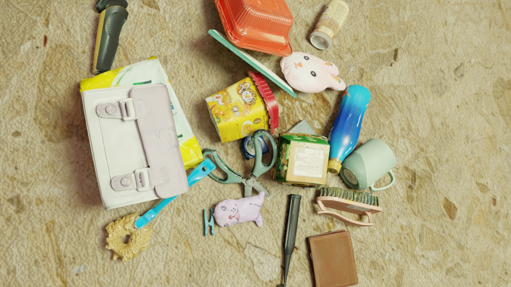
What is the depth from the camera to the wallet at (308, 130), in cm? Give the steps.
Edge pixels: (289, 129), (325, 183)
Actual span parallel to the image plane: about 14.5 cm
Span in the image = sqrt((325 - 289)^2 + (183 - 129)^2) = 65 px
Focal length: about 370 px
Distance from the camera = focal length * actual span / span in the image = 370 * 14.5 / 65 = 82.5 cm
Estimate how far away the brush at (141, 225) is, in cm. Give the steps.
Edge pixels: (106, 240), (215, 167)
Actual span parallel to the image plane: about 24.7 cm
Span in the image = sqrt((215 - 106)^2 + (240 - 167)^2) = 131 px
Distance from the camera = focal length * actual span / span in the image = 370 * 24.7 / 131 = 69.8 cm
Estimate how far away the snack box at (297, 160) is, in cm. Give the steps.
Edge pixels: (272, 167), (327, 166)
Actual span parallel to the image plane: about 11.2 cm
Span in the image = sqrt((327 - 272)^2 + (167 - 166)^2) = 55 px
Distance from the camera = focal length * actual span / span in the image = 370 * 11.2 / 55 = 75.3 cm
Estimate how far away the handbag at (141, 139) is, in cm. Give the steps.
Edge pixels: (122, 87), (147, 201)
Actual span parallel to the image plane: about 20.0 cm
Span in the image = sqrt((147 - 122)^2 + (201 - 87)^2) = 117 px
Distance from the camera = focal length * actual span / span in the image = 370 * 20.0 / 117 = 63.2 cm
